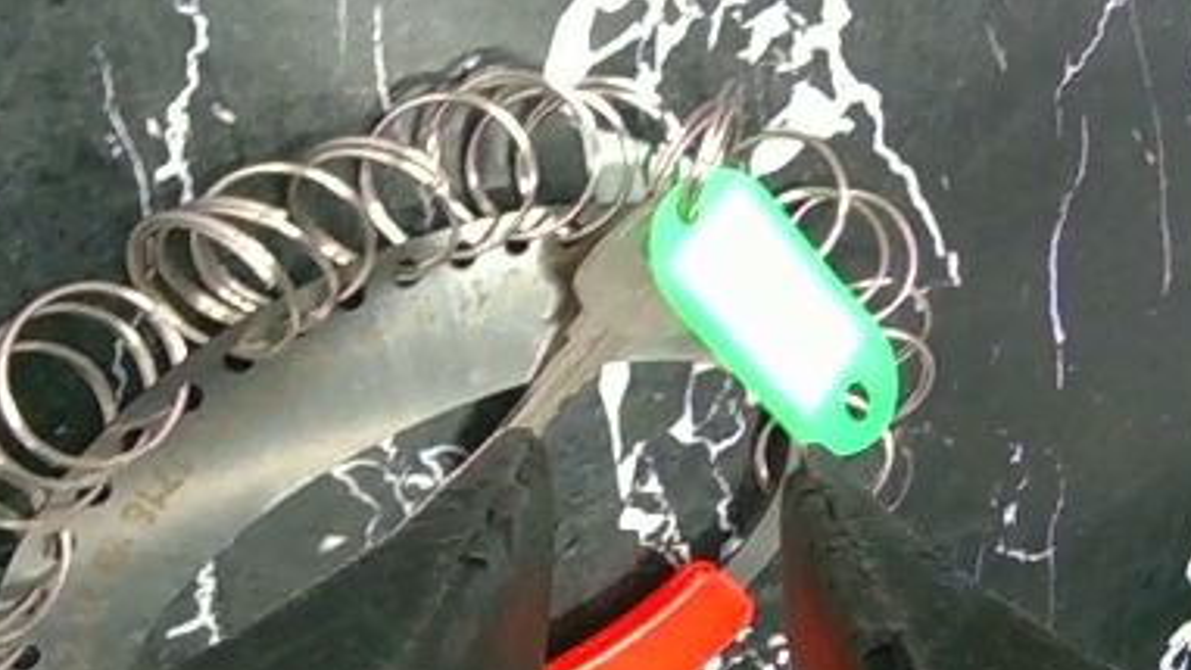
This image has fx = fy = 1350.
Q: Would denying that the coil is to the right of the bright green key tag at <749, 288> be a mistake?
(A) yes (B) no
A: B
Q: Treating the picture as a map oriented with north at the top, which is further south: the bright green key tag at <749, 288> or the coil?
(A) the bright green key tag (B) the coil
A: A
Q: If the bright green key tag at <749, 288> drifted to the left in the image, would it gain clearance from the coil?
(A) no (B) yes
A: A
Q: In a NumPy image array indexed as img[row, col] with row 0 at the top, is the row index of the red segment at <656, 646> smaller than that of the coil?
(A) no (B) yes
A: A
